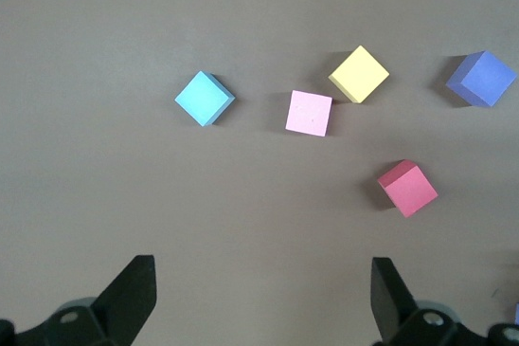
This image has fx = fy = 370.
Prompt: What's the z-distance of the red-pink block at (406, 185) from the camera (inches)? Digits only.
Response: 22.0

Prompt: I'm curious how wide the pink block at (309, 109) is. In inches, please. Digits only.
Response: 2.3

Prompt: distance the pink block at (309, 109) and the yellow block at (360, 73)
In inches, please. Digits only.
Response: 3.6

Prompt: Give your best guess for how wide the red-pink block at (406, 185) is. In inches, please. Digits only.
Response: 2.4

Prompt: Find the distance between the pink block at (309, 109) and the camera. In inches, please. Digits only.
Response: 21.6

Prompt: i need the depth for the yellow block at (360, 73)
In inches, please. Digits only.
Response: 21.3

